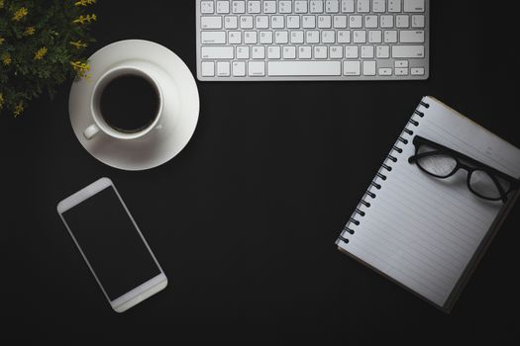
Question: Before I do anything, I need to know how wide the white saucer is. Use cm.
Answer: About 15.6 cm.

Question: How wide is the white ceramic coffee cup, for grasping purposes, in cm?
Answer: About 8.2 cm.

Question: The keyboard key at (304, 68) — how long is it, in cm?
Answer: About 8.7 cm.

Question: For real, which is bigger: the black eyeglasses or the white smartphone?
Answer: The white smartphone.

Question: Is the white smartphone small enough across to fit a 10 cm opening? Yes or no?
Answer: Yes.

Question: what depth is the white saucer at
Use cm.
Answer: About 90.8 cm.

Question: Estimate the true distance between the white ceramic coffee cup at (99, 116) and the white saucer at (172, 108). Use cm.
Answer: About 8.7 cm.

